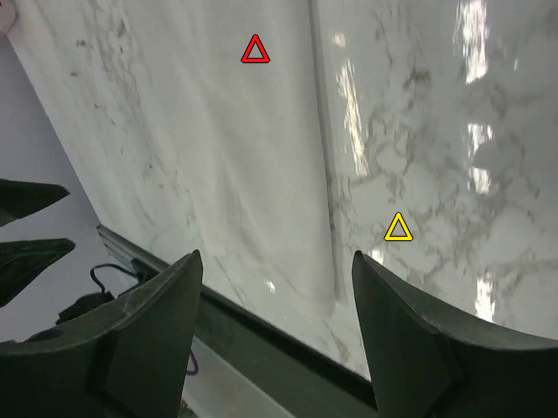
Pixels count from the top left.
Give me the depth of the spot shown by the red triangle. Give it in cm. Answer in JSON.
{"answer_cm": 21.8}
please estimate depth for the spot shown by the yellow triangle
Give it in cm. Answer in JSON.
{"answer_cm": 20.1}
